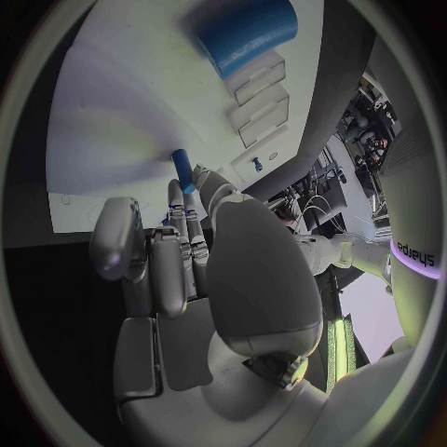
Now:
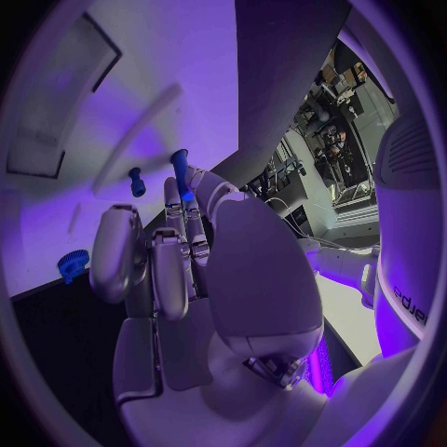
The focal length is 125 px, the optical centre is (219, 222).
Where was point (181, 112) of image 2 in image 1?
[282, 136]
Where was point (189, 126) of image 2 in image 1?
[282, 142]
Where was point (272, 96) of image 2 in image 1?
[319, 125]
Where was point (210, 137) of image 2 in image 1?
[286, 148]
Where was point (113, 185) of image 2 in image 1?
[242, 164]
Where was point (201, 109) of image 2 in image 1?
[288, 135]
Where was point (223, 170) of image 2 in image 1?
[283, 169]
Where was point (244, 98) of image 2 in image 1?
[305, 128]
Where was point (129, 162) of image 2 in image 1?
[256, 154]
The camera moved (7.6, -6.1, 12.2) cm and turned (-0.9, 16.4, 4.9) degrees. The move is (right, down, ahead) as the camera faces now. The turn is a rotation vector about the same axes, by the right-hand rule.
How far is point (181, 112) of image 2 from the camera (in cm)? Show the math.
Same point in image 1: (282, 136)
Lens distortion: too large to triangulate
Estimated depth ~ 8.6 cm
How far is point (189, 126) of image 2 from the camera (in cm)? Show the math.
Same point in image 1: (282, 142)
Lens distortion: too large to triangulate
Estimated depth ~ 10.6 cm
